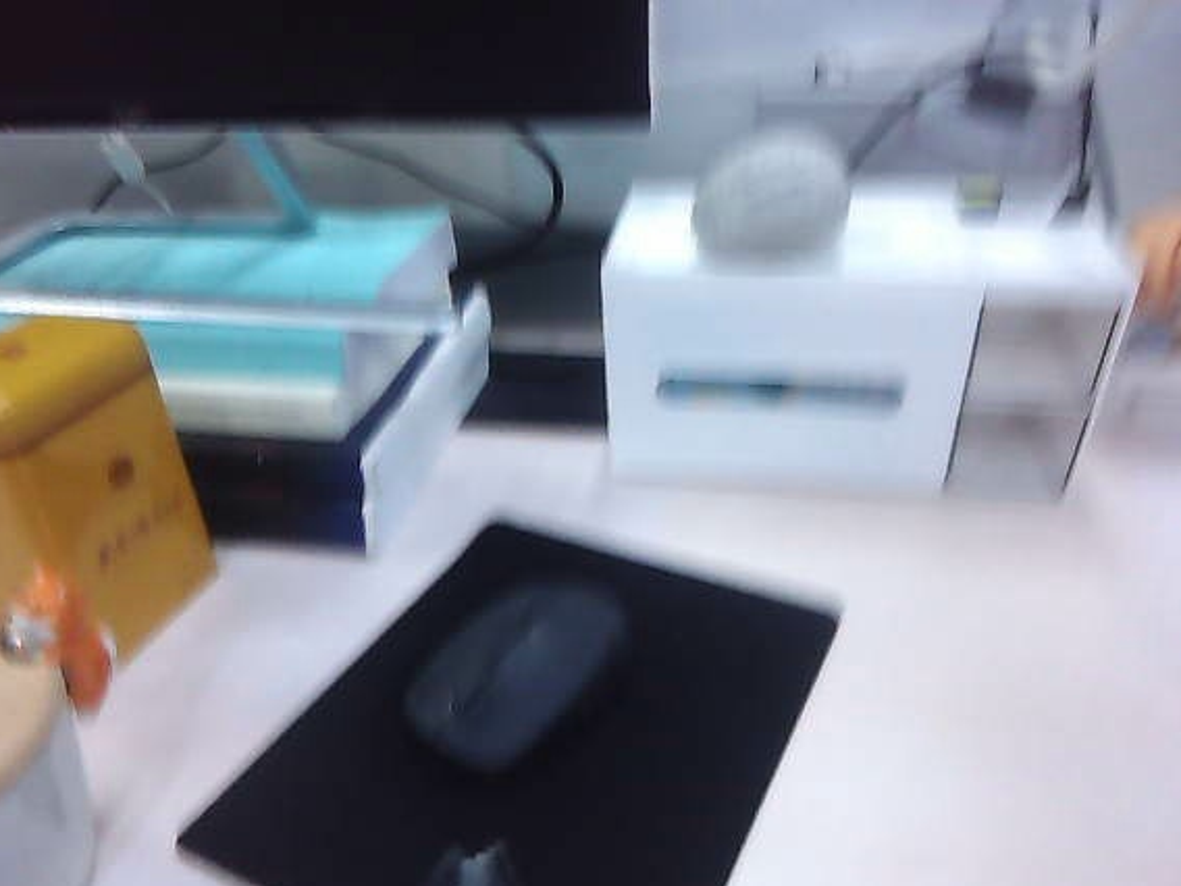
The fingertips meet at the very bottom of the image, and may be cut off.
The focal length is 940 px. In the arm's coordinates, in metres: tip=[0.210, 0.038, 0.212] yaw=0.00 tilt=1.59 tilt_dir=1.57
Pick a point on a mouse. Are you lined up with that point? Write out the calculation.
Mouse: at (514, 670)
Spot straight below the gripper: below the image
Offset right in the image: about -0.024 m
Offset up in the image: about 0.210 m
Image right, in the arm's axes = (cos(yaw), sin(yaw)) = (cos(0.00), sin(0.00)) = (1.000, 0.000)
Image up, in the arm's axes = (-sin(yaw), cos(yaw)) = (0.000, 1.000)
Move = offset right * image right + offset up * image up = -0.024 * (1.000, 0.000) + 0.210 * (0.000, 1.000) = (-0.024, 0.210) m
Goal = tip + move = (0.210, 0.038) + (-0.024, 0.210) = (0.186, 0.248) m
Length of the move = sqrt((-0.024)^2 + 0.210^2) = 0.211 m
Lined up (within 0.02 m)? 0.211 >= 0.02, so no
